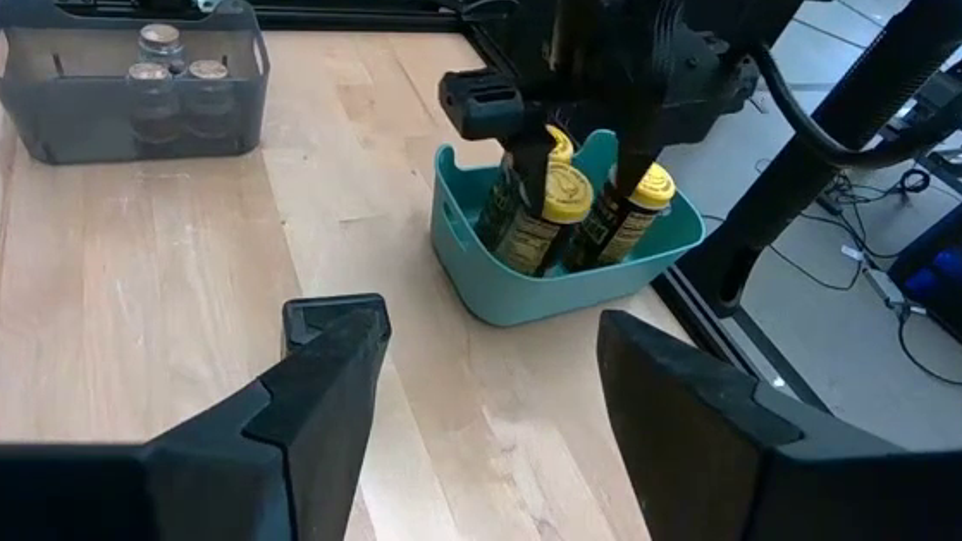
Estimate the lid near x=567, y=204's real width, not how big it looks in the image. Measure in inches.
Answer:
1.2
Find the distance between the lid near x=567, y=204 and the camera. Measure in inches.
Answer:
14.6
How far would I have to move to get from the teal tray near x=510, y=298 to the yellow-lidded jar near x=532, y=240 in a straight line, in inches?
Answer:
1.8
